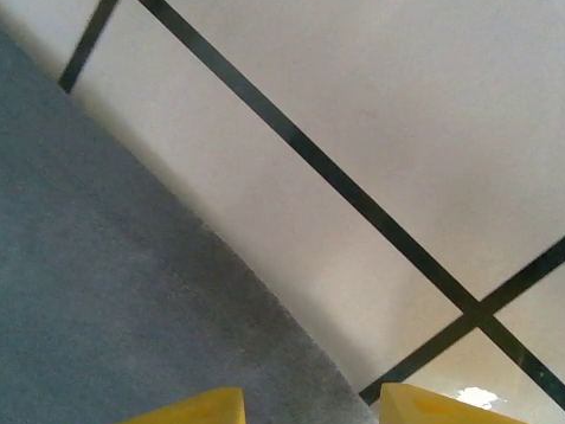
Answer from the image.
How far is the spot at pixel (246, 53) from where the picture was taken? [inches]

3.7 in

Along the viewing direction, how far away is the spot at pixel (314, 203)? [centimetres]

9.6 cm

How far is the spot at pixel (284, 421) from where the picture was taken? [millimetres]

111 mm

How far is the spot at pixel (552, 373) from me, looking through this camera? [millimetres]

88 mm

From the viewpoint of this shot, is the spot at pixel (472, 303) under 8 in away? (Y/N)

Y

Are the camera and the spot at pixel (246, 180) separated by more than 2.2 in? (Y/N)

Y

